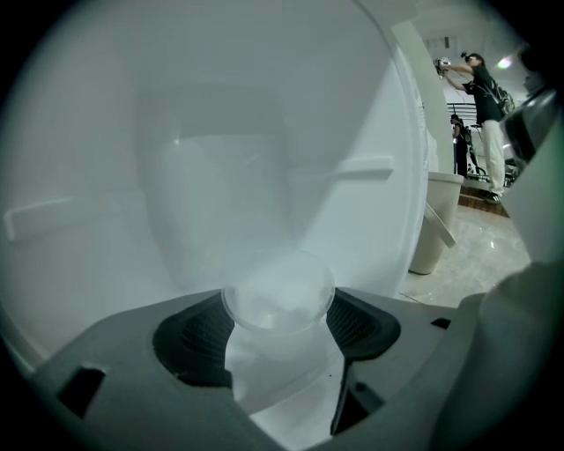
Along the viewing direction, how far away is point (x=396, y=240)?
98mm
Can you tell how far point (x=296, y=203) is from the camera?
193mm
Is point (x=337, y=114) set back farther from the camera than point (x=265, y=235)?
no
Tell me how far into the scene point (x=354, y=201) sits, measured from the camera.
124mm
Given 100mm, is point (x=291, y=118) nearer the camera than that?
no
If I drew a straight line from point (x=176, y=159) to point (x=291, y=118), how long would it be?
156mm
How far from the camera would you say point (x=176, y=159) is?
116mm
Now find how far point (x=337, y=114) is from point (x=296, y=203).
124mm
